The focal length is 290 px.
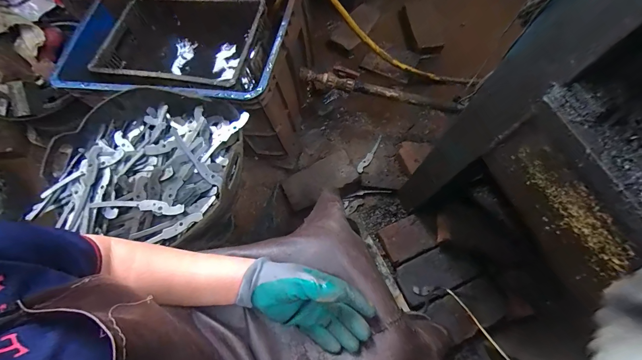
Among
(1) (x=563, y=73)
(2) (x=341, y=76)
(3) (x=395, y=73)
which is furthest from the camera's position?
(3) (x=395, y=73)

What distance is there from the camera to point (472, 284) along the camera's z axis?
0.806 metres

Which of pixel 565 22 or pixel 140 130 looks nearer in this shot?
pixel 565 22

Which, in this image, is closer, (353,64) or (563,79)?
(563,79)

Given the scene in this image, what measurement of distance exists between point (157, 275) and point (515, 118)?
50.6cm

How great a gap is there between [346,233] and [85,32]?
3.398 ft

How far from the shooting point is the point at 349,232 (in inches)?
18.07

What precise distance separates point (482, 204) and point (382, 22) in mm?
899

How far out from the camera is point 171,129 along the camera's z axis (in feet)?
2.133

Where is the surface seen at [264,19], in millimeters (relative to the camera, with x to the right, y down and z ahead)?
(-168, -479, 851)

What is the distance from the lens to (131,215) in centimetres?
58.6

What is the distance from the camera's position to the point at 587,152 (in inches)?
11.72

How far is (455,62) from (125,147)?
4.358 ft

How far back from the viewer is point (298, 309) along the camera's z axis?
37.9cm

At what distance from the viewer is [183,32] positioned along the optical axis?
1241 millimetres

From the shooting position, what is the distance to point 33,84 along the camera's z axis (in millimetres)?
927

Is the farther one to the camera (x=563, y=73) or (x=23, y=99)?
(x=23, y=99)

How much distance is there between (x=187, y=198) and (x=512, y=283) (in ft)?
2.840

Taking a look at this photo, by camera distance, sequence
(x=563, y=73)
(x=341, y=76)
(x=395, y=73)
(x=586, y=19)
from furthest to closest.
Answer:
(x=395, y=73) > (x=341, y=76) > (x=563, y=73) > (x=586, y=19)

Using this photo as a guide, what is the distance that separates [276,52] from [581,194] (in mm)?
655

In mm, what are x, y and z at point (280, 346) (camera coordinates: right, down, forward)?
(-57, 234, 401)

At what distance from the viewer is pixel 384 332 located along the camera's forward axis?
0.381m

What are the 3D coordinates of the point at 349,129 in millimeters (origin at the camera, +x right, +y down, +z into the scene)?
(103, -188, 1053)
